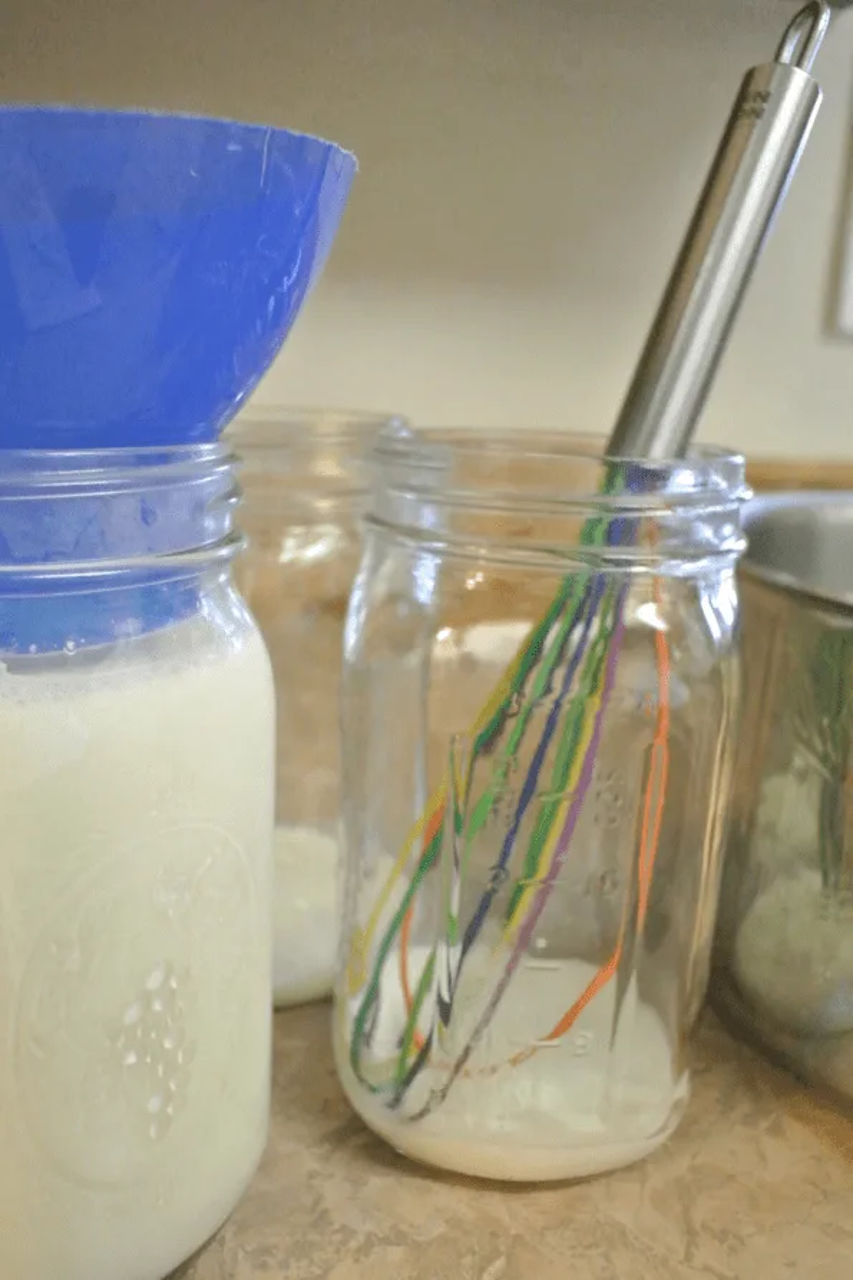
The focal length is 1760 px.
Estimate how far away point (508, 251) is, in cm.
51.9
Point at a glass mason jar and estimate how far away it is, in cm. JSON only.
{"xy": [535, 799], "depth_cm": 39.8}
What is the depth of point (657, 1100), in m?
0.404
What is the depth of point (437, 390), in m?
0.529
